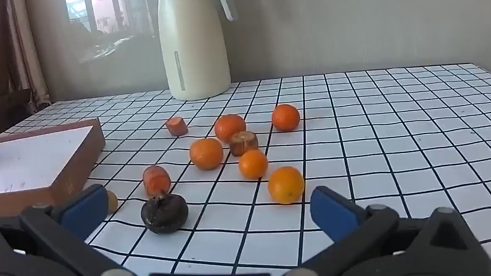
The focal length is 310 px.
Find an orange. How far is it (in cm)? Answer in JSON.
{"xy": [286, 182], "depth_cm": 26.9}
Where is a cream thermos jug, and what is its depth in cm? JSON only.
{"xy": [191, 32], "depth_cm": 59.1}
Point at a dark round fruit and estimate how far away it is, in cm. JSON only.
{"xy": [163, 214], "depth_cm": 26.2}
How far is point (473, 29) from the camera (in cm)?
52.8
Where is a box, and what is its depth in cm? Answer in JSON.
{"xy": [44, 165], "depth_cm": 44.4}
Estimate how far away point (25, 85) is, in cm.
86.1
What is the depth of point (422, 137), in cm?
32.2
